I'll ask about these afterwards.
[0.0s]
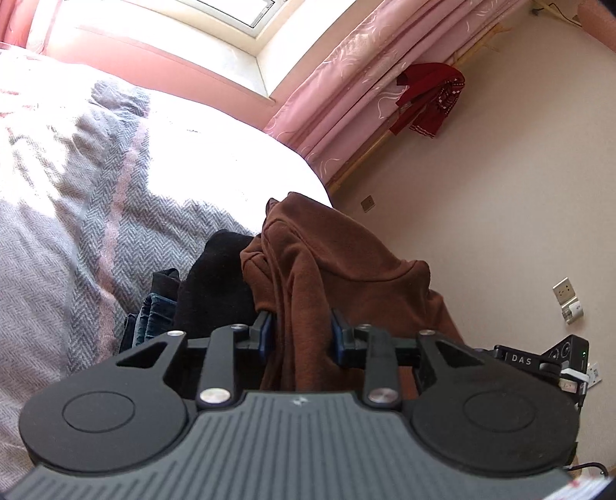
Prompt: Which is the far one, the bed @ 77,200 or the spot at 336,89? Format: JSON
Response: {"value": "spot at 336,89"}

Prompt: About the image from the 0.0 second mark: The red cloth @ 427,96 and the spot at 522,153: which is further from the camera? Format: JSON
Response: {"value": "red cloth @ 427,96"}

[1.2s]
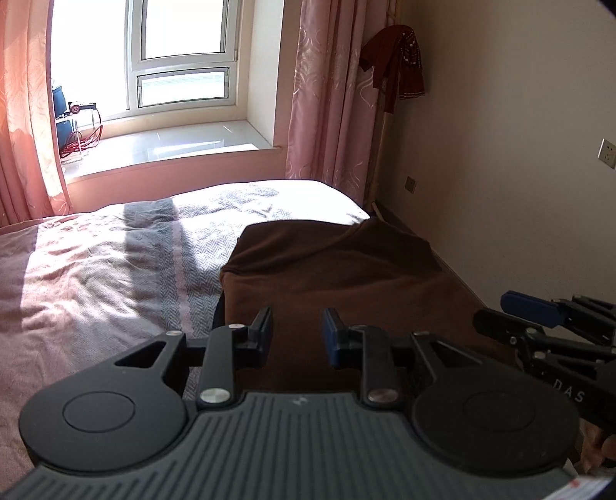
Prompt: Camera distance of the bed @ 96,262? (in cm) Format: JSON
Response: {"value_cm": 56.1}

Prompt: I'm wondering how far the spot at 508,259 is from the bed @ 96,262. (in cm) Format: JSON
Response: {"value_cm": 147.7}

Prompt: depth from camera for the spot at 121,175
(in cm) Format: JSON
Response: {"value_cm": 117.5}

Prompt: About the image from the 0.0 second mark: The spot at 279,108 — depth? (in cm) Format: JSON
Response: {"value_cm": 127.5}

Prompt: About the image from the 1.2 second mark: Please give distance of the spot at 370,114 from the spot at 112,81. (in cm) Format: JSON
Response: {"value_cm": 174.9}

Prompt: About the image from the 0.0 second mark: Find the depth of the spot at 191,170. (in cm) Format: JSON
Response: {"value_cm": 49.5}

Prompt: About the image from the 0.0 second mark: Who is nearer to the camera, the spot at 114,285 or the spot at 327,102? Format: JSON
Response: {"value": "spot at 114,285"}

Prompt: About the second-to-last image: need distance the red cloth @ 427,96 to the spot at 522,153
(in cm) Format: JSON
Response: {"value_cm": 54.3}

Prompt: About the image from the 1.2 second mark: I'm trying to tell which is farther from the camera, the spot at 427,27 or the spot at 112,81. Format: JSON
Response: {"value": "spot at 112,81"}

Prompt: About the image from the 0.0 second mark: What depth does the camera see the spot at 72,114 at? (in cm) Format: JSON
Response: {"value_cm": 36.4}

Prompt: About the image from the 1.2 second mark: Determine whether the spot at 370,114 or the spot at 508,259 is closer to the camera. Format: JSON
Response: {"value": "spot at 508,259"}

